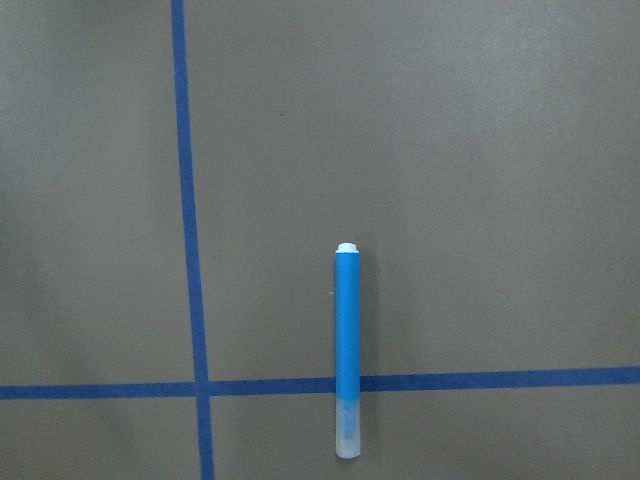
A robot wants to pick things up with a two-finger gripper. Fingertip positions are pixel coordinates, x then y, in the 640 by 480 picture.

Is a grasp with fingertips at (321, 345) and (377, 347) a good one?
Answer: Yes

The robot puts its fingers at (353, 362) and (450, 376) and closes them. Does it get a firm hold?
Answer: No

